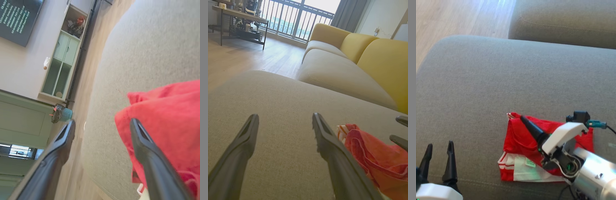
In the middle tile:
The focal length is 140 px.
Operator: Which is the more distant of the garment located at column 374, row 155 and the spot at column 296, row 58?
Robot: Looks like the spot at column 296, row 58.
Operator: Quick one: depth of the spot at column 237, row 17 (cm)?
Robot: That's 255.3 centimeters.
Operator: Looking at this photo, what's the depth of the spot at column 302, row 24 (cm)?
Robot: The spot at column 302, row 24 sits about 377.2 centimeters away.
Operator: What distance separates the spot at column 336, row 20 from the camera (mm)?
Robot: Estimated at 3551 millimeters.
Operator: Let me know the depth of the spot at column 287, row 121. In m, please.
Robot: 0.293 meters.
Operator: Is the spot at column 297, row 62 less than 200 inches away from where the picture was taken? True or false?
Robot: true
